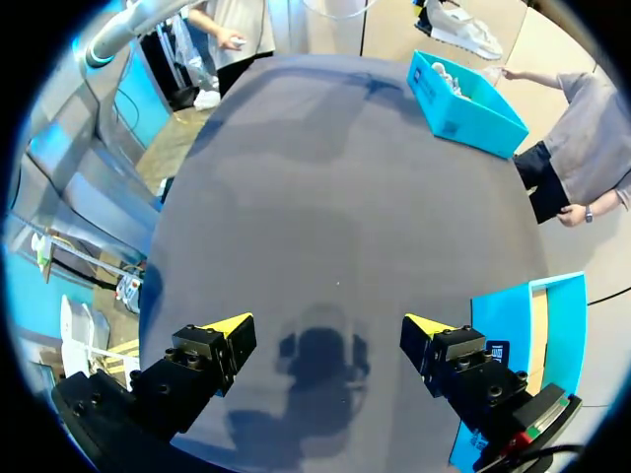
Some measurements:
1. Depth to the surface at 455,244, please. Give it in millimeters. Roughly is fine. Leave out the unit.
338
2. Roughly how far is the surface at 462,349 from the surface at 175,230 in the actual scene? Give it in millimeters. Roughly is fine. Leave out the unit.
467
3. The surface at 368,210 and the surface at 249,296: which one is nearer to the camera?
surface at 249,296
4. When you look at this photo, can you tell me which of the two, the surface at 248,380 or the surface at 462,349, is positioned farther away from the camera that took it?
surface at 248,380
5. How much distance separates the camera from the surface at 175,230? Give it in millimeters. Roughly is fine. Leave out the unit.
339
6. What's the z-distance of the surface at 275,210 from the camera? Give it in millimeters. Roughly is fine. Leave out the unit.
356
